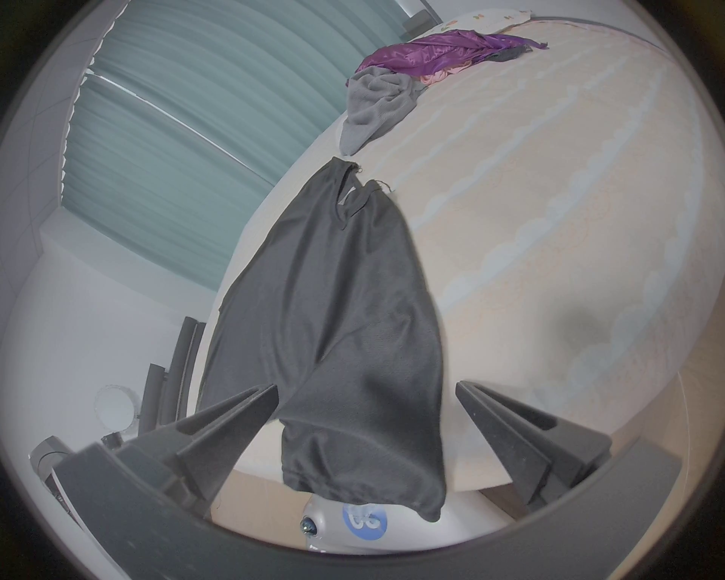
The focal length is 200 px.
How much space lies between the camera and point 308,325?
0.198m

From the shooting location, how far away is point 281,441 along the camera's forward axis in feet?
0.504

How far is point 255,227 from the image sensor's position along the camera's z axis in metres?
0.865

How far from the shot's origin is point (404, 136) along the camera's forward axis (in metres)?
0.253

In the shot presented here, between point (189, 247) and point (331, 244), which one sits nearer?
point (331, 244)

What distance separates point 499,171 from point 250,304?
441mm

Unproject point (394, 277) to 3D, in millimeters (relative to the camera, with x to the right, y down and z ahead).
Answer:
(24, -9, 145)

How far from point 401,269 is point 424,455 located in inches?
4.61

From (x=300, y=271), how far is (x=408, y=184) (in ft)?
0.585

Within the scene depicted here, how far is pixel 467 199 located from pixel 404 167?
11.4cm

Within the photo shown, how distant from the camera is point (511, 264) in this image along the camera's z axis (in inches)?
3.86

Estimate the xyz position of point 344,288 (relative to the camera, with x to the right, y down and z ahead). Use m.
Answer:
(-0.016, -0.002, 0.181)

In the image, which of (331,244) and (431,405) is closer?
(431,405)

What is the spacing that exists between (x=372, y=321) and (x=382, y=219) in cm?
9.9

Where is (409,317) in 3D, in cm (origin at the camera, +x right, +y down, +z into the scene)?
(2.9, 1.7, 11.9)

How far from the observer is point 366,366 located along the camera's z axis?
0.405 feet

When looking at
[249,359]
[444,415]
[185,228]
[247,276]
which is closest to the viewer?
[444,415]

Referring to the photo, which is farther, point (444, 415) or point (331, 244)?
point (331, 244)

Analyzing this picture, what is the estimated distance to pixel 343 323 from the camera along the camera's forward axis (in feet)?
0.542

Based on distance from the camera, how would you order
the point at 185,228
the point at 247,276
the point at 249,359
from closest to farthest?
the point at 249,359 → the point at 247,276 → the point at 185,228

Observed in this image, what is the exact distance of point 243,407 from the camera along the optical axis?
0.206 feet

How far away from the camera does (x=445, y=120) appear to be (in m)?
0.203

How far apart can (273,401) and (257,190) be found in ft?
5.994
